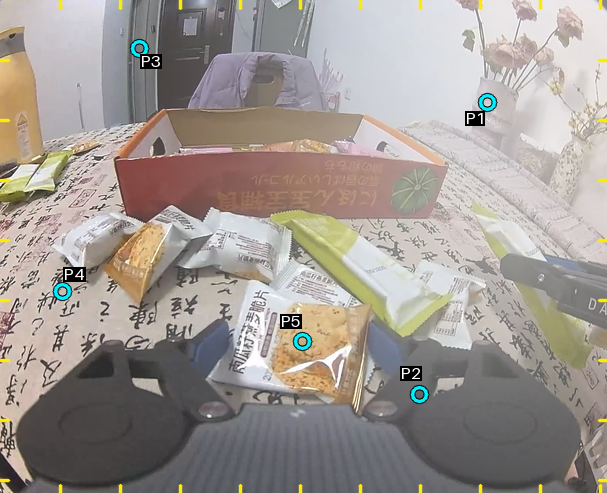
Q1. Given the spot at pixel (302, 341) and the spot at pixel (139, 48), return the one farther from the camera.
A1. spot at pixel (139, 48)

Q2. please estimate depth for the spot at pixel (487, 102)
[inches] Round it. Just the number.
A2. 24

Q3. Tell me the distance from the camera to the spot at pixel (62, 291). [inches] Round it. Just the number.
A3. 6

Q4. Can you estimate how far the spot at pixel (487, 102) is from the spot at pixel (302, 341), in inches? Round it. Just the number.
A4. 33

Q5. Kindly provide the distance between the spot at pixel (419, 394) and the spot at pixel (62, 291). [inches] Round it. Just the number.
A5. 9

